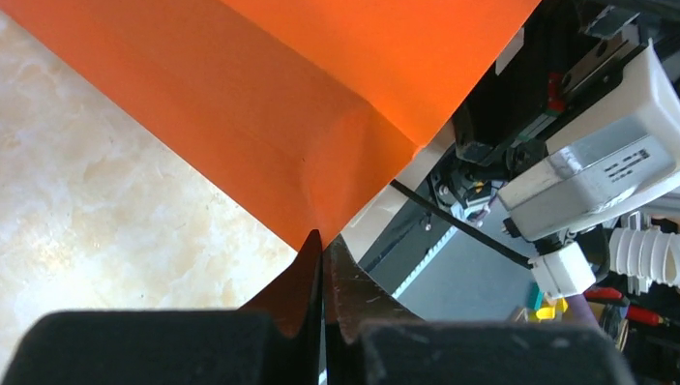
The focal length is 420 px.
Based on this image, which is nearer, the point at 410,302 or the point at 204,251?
the point at 204,251

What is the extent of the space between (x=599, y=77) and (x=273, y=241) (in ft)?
0.968

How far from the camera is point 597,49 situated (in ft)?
0.548

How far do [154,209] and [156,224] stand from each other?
0.041 ft

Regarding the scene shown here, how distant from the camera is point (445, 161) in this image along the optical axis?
55.9 centimetres

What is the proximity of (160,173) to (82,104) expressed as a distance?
7.0cm

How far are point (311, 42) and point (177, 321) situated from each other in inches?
2.60

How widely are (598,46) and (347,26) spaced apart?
13.2cm

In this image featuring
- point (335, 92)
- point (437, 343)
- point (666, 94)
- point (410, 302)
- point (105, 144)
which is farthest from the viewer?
point (410, 302)

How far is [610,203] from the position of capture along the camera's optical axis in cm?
14.0

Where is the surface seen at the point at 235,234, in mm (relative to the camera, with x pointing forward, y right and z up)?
(365, -92, -37)

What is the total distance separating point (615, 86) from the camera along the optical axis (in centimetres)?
15.9

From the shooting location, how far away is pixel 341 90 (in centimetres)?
8.5

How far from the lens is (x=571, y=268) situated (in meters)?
0.170

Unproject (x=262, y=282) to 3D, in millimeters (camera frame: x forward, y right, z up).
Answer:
(392, -73, -85)

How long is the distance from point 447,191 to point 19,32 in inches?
18.89

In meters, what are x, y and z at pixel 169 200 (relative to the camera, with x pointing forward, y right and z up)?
(0.320, -0.133, -0.006)

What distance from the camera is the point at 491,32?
0.088 meters

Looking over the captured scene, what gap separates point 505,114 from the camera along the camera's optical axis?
0.676 feet

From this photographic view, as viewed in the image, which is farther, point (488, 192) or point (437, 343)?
point (488, 192)

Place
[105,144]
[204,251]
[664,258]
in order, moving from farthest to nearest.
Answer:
1. [664,258]
2. [204,251]
3. [105,144]

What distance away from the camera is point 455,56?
0.086 meters
